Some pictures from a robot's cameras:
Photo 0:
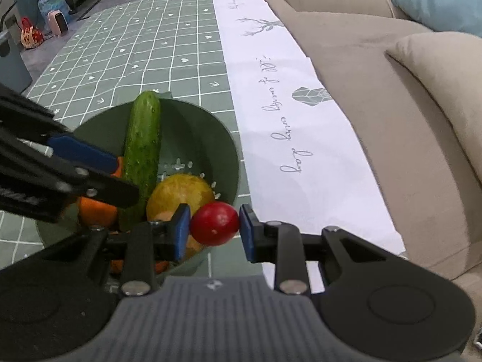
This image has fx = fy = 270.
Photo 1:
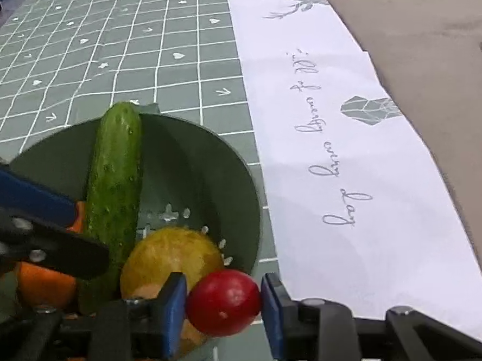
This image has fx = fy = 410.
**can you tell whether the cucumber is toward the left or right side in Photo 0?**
left

